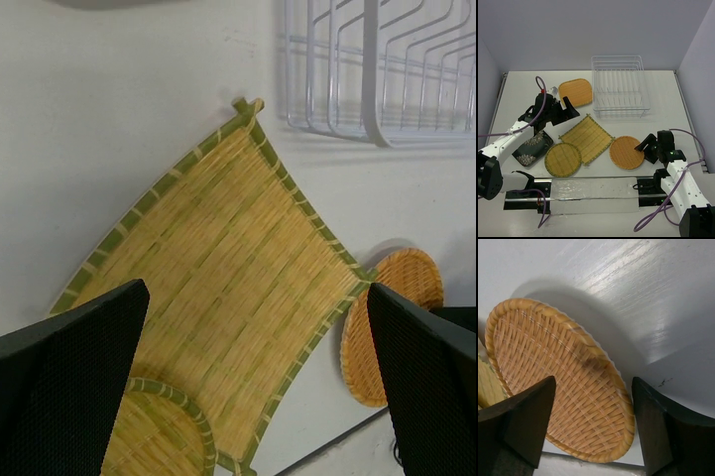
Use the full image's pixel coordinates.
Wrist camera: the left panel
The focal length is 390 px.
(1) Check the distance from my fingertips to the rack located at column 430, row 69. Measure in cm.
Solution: 37.8 centimetres
